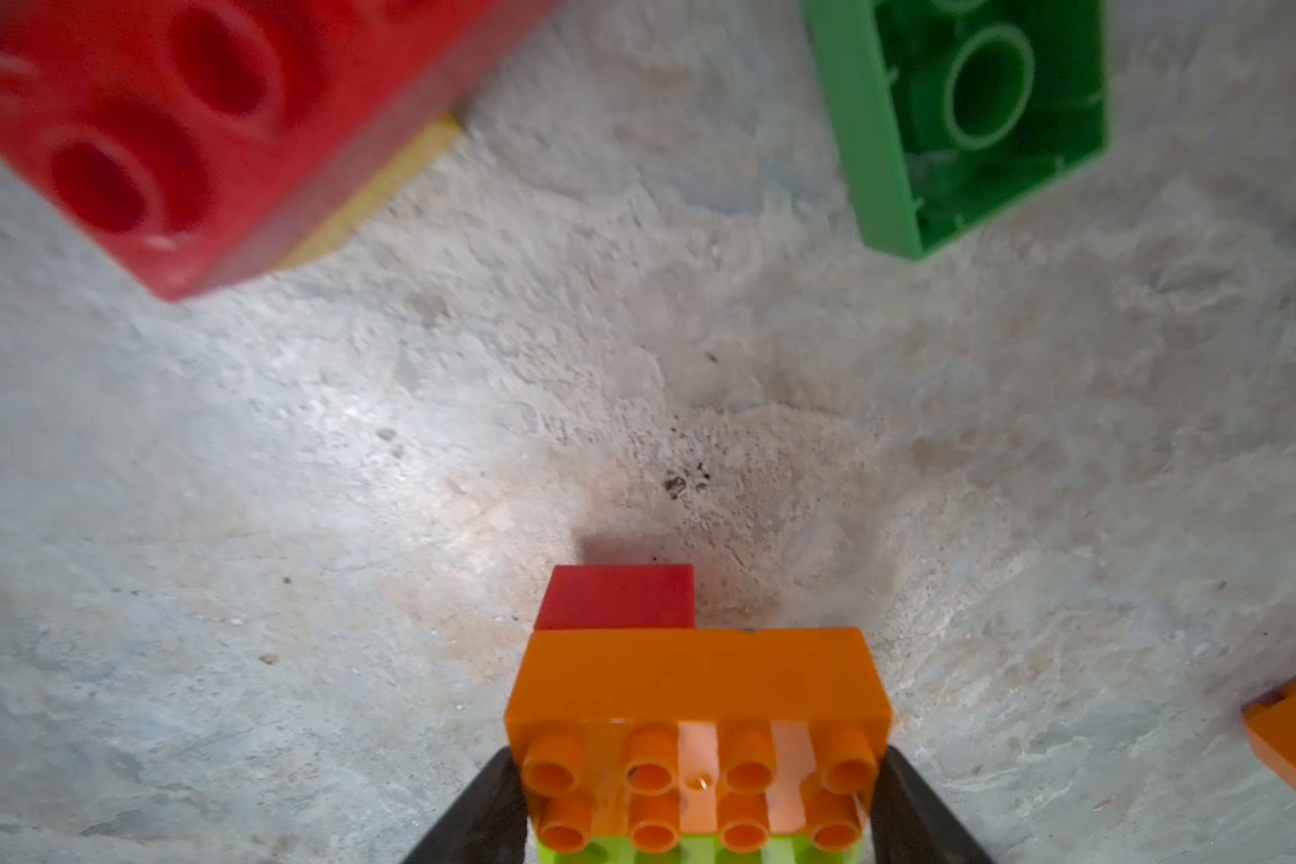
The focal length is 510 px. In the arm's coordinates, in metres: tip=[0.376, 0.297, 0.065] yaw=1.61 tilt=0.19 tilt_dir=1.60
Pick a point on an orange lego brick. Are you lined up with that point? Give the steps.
Orange lego brick: at (676, 733)
Spot straight below the gripper: (690, 769)
Error right in the picture ≈ -0.003 m
Error up in the picture ≈ 0.017 m
Picture right, in the arm's axes = (cos(yaw), sin(yaw)) = (cos(1.61), sin(1.61)) = (-0.039, 0.999)
Picture up, in the arm's axes = (-sin(yaw), cos(yaw)) = (-0.999, -0.039)
Move = error right · picture right + error up · picture up = -0.003 · (-0.039, 0.999) + 0.017 · (-0.999, -0.039) = (-0.017, -0.004) m
Goal = tip + move = (0.376, 0.297) + (-0.017, -0.004) = (0.359, 0.293) m
Length of the move = √((-0.017)² + (-0.004)²) = 0.017 m
Lined up (within 0.02 m)? 0.017 < 0.02, so yes
